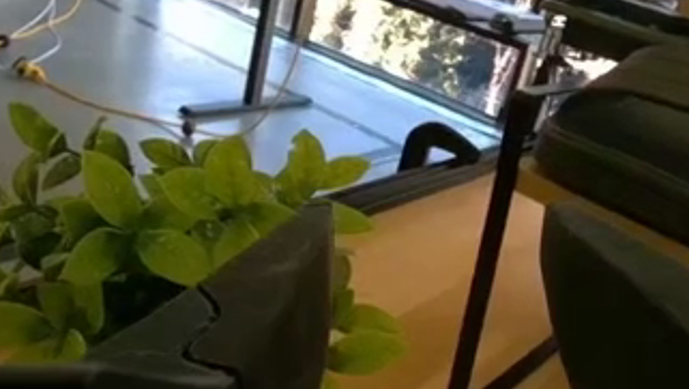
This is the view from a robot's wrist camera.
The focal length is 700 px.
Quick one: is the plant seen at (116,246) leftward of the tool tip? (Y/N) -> Y
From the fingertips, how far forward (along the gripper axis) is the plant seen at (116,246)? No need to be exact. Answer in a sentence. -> Measured along the approach axis, the fingertips are short of the plant seen at (116,246) by 84 mm.
